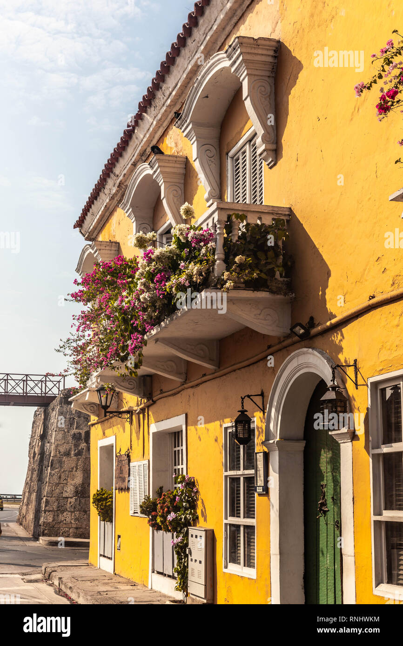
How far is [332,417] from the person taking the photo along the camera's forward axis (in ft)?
20.0

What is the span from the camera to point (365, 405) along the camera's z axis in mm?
5746

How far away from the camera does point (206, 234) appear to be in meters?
7.43

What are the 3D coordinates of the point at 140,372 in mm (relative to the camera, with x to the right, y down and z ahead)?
(-992, 802, 11781)

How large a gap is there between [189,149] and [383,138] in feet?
16.5

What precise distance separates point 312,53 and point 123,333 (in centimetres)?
419

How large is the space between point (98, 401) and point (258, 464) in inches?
331

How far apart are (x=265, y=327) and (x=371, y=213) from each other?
174 centimetres

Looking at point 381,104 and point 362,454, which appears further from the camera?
point 362,454

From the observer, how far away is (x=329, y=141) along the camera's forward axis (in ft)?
21.7

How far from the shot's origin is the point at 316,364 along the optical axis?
655cm

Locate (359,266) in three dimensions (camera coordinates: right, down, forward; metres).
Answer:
(1.32, -0.47, 6.05)

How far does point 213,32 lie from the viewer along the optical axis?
9.00 metres

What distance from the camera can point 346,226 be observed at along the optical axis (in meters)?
6.30

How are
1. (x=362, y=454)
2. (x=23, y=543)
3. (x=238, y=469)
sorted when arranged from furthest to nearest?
(x=23, y=543) → (x=238, y=469) → (x=362, y=454)

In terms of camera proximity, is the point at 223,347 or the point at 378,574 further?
the point at 223,347

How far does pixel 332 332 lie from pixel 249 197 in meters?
2.67

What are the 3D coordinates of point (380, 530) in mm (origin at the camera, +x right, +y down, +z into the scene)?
(1355, 1574, 5465)

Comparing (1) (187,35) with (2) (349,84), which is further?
(1) (187,35)

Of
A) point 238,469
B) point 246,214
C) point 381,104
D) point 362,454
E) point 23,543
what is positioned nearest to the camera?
point 381,104

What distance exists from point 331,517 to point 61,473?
20.6 metres

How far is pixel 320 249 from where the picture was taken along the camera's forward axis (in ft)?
22.2
